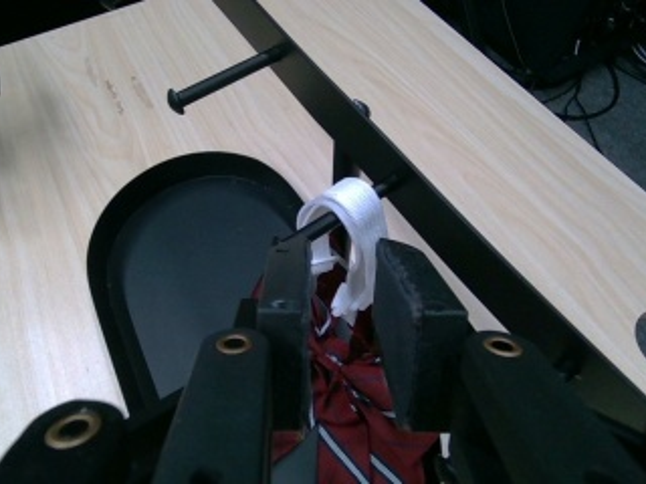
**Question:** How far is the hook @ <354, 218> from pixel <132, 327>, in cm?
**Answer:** 24.2

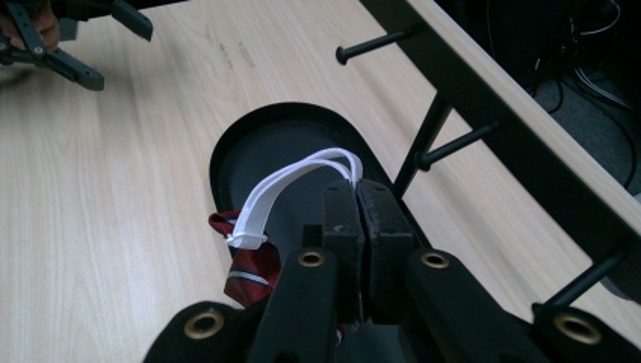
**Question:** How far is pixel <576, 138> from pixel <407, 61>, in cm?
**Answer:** 126.8

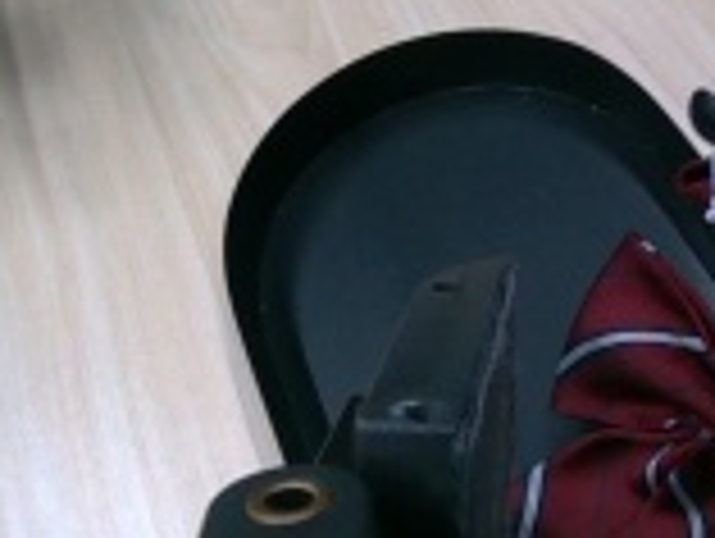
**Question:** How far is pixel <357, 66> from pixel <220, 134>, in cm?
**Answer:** 6.8

